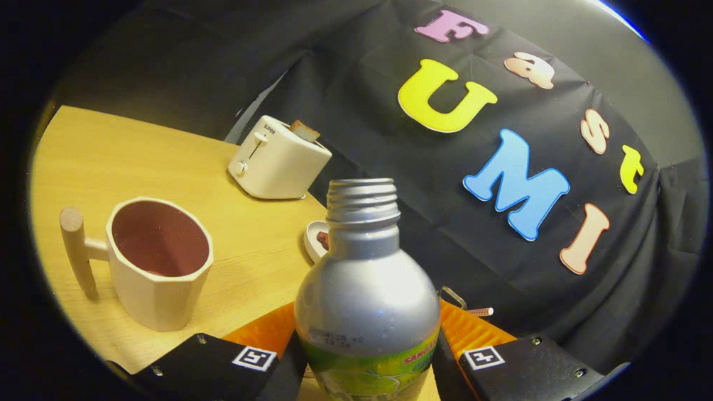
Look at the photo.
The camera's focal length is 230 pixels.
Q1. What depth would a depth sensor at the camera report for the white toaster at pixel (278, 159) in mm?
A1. ~401 millimeters

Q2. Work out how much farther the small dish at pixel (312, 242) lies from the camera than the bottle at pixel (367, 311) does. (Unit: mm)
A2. ~295 millimeters

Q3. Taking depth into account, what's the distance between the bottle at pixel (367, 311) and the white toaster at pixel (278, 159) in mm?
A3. ~381 millimeters

